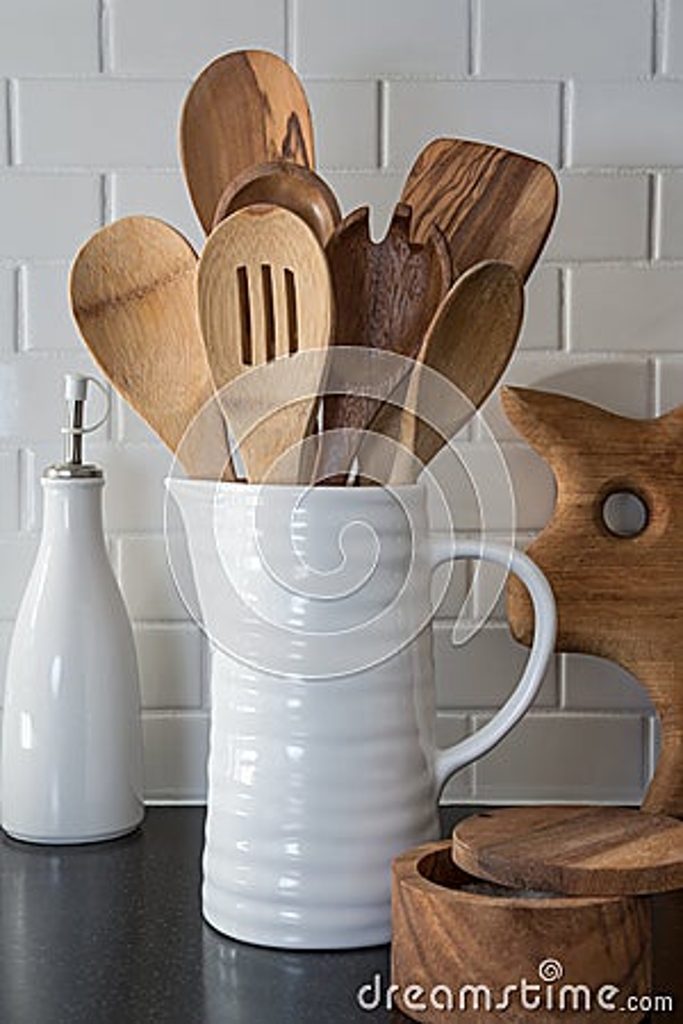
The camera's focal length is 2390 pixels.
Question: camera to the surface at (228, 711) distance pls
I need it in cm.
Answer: Approximately 131 cm

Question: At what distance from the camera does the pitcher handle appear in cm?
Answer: Approximately 132 cm

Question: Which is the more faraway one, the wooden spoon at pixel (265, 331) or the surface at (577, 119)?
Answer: The surface at (577, 119)

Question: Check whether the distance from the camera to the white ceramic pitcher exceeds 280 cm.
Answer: No

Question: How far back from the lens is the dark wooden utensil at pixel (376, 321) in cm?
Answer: Approximately 134 cm

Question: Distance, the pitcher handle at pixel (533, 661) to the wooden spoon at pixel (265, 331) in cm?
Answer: Approximately 24 cm

